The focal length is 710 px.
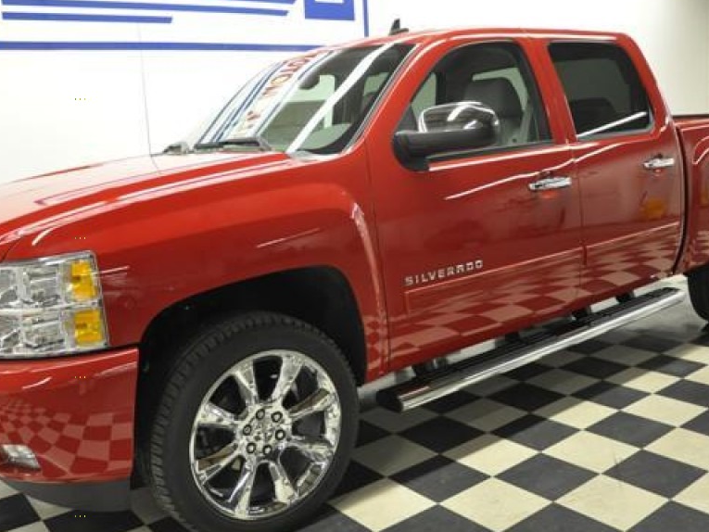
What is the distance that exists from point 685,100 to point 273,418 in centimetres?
839

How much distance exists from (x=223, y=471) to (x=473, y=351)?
7.35 feet

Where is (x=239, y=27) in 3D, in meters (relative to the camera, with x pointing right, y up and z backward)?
(-0.79, 1.64, -4.92)

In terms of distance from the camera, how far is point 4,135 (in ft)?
13.5

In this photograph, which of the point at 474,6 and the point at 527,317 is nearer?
the point at 527,317

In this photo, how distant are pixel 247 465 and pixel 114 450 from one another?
16.4 inches

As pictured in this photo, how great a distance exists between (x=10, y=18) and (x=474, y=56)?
2763 millimetres

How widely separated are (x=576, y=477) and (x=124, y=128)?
3.43 meters

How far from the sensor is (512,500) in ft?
7.68

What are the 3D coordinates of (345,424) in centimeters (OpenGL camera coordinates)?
(-3, -51, -229)

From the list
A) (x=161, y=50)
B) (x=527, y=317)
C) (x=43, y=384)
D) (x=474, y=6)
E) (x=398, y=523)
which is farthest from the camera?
(x=474, y=6)

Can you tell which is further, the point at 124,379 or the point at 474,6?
the point at 474,6

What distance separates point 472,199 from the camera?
253 centimetres

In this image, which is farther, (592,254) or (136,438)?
(592,254)

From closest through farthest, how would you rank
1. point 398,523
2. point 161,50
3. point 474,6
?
1. point 398,523
2. point 161,50
3. point 474,6

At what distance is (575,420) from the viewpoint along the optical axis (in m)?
2.96

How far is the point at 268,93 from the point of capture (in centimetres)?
284

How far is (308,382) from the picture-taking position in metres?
2.26

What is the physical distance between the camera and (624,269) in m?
3.22

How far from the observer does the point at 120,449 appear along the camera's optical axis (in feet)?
6.23

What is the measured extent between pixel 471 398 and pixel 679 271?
1.28 meters

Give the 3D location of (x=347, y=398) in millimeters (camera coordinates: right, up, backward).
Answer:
(-23, -423, -2282)

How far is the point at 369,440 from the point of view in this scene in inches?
115
